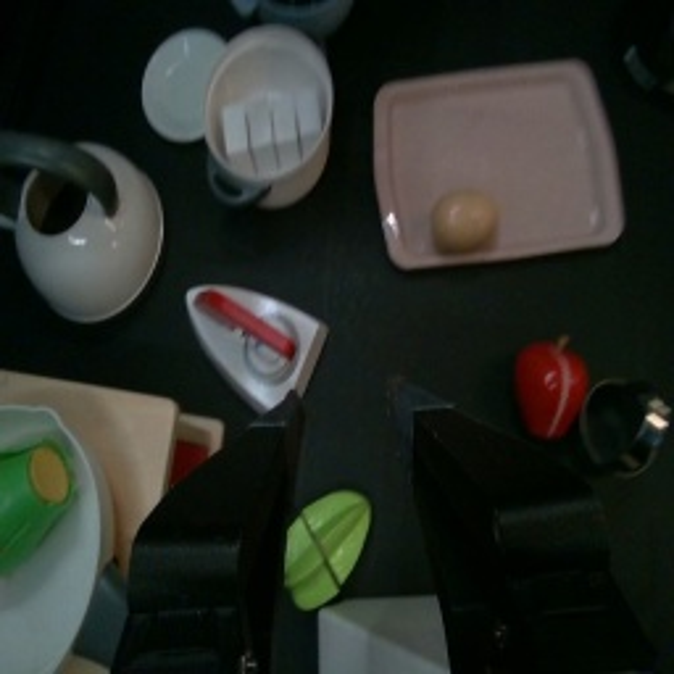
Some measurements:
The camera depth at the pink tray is 16 inches.
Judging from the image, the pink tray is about 9 inches long.
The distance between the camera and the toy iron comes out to 13 inches.
